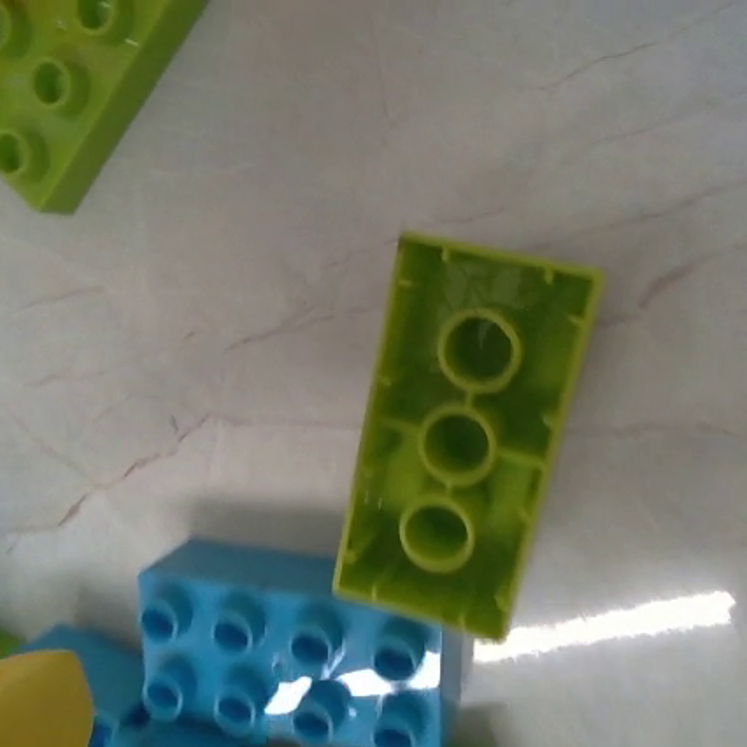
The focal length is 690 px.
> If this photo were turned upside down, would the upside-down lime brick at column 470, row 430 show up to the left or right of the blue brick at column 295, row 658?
Left.
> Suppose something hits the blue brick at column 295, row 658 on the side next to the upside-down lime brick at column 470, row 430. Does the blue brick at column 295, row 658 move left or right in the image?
Left.
